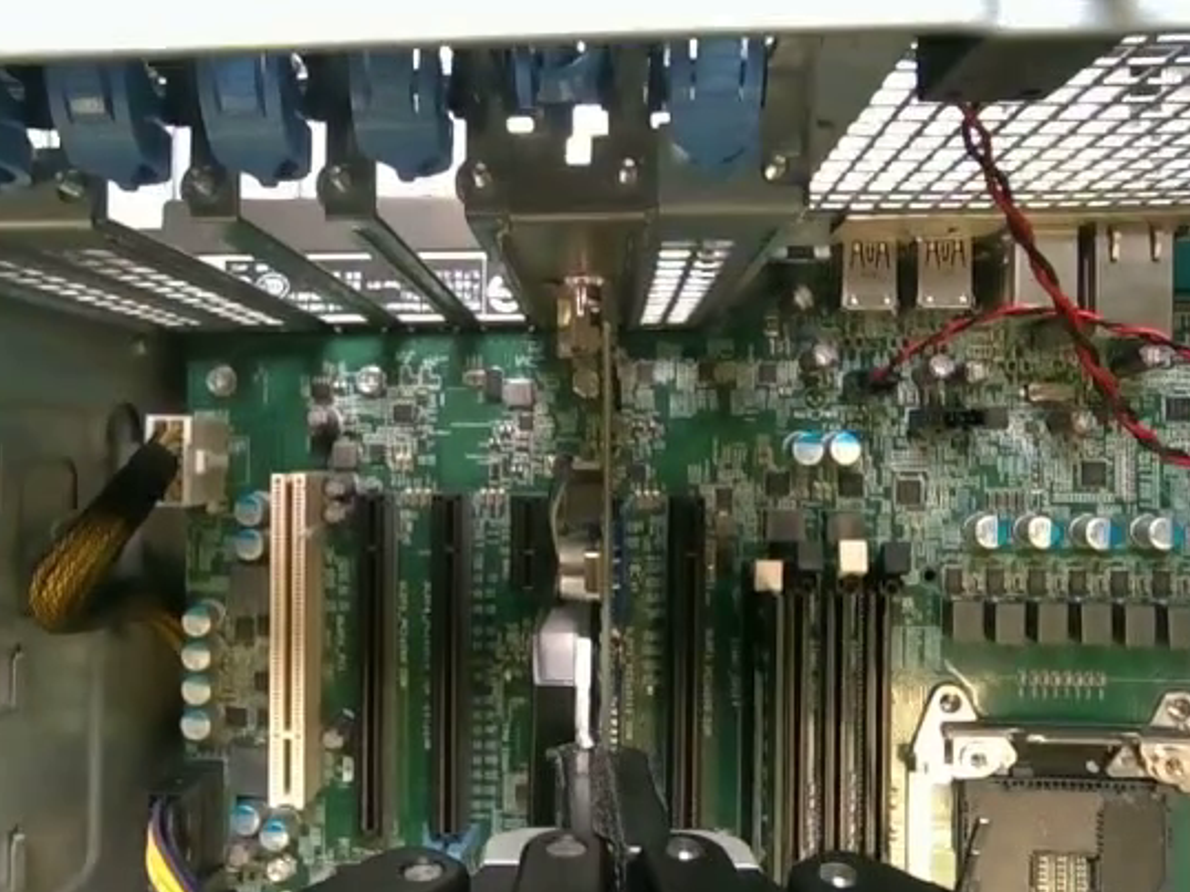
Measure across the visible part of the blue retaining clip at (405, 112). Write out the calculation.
Real span ≈ 1.2 cm
Edges: (352, 118), (446, 109)
Span in the image = √((446 - 352)² + (118 - 109)²) = 94 px
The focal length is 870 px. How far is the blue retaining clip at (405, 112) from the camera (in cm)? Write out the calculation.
Distance from the camera = focal length × real span / span in the image = 870 × 1.2 / 94 = 11.1 cm
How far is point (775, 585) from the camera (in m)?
0.21
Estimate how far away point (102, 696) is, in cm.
21.4
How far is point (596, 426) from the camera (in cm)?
23.2
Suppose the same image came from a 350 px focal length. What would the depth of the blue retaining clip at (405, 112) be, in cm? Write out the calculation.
Distance from the camera = focal length × real span / span in the image = 350 × 1.2 / 94 = 4.5 cm
